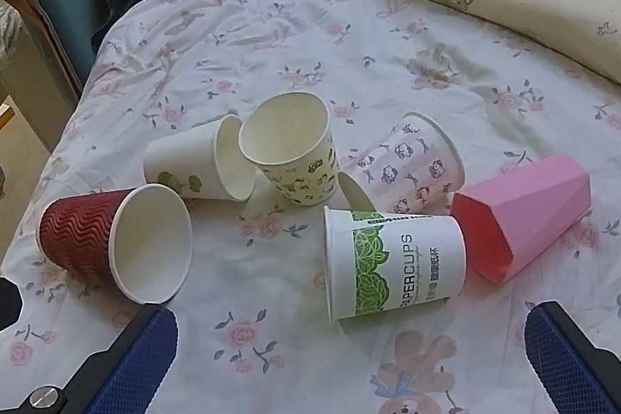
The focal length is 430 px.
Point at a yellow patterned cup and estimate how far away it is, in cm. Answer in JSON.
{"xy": [284, 139], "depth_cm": 30.4}
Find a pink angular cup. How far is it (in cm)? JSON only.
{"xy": [515, 214], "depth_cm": 24.7}
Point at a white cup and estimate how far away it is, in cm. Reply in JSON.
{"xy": [200, 160], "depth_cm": 31.1}
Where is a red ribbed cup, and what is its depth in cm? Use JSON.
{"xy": [73, 232], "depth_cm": 26.0}
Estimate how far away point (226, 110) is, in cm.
44.1
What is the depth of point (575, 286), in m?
0.26
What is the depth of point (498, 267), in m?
0.25
